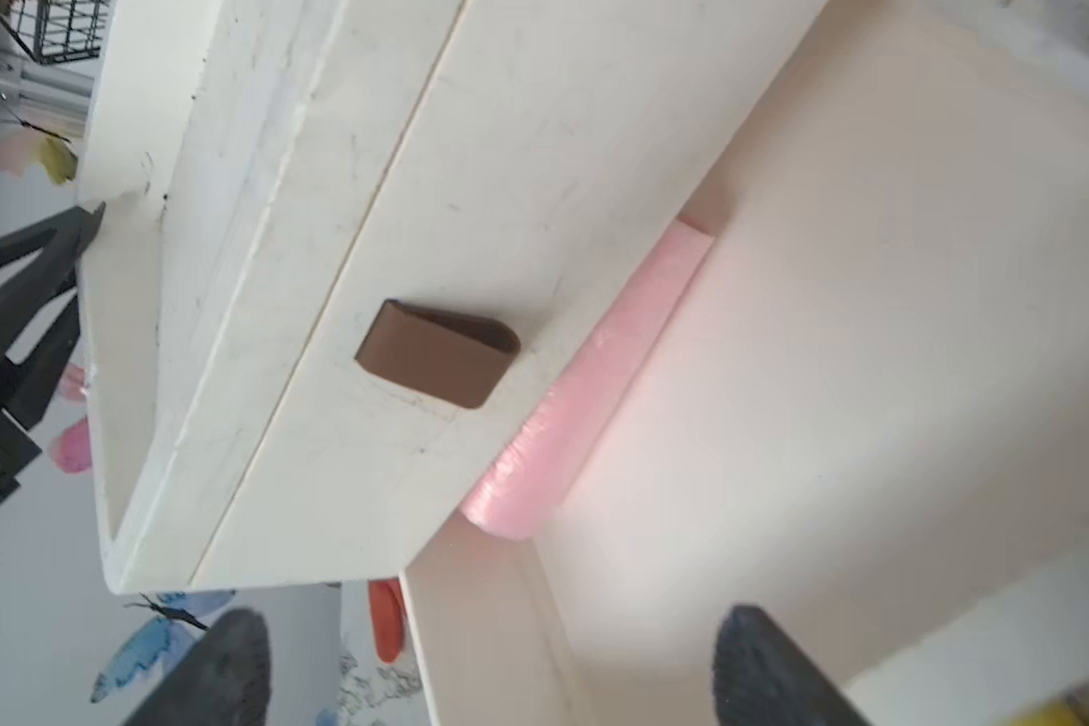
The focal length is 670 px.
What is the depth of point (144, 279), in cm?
30.5
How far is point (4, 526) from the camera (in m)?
0.577
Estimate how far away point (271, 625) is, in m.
0.652
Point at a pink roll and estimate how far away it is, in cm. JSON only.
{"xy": [523, 485], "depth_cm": 24.9}
